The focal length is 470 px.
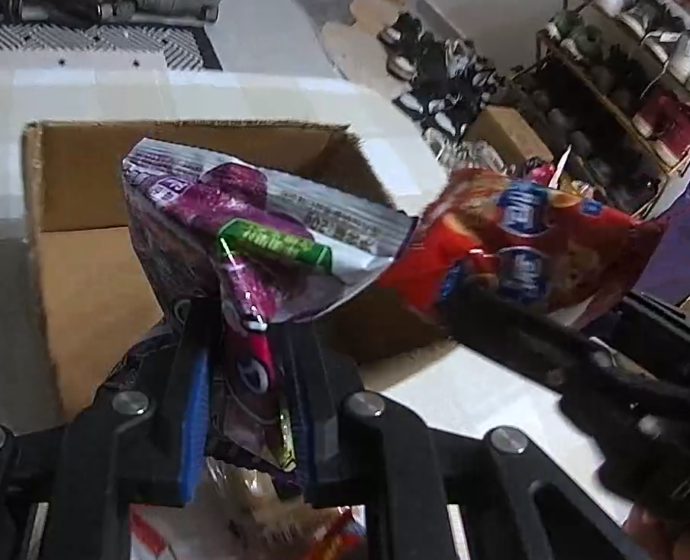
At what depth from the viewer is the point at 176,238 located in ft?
0.36

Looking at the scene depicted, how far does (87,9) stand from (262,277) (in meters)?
1.56

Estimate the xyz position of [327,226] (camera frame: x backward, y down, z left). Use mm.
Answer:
(-109, -12, 4)

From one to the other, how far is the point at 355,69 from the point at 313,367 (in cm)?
183.0

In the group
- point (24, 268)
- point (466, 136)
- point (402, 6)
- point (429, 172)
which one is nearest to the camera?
point (24, 268)

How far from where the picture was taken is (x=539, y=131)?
1.76m

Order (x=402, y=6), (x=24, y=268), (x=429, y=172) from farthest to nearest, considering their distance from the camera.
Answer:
(x=402, y=6) → (x=429, y=172) → (x=24, y=268)

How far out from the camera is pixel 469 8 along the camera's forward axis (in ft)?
7.54

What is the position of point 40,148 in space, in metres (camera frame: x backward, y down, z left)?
(-0.253, -0.082, 0.199)

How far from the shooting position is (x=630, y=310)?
5.41 inches

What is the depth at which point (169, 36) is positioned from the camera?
1309mm

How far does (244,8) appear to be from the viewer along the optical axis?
1610 millimetres

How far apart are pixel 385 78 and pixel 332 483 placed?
75.28 inches

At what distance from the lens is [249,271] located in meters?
0.10

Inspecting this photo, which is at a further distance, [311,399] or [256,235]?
[256,235]

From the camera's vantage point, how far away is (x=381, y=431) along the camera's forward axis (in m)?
0.07

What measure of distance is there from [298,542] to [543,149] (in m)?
1.74

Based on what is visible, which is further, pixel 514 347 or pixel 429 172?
pixel 429 172

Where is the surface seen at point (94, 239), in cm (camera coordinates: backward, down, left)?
(-33.4, -2.8, 19.8)

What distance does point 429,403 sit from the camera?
0.41 metres

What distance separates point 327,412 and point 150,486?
31 mm

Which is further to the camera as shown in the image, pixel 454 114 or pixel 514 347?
pixel 454 114

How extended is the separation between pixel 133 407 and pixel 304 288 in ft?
0.15
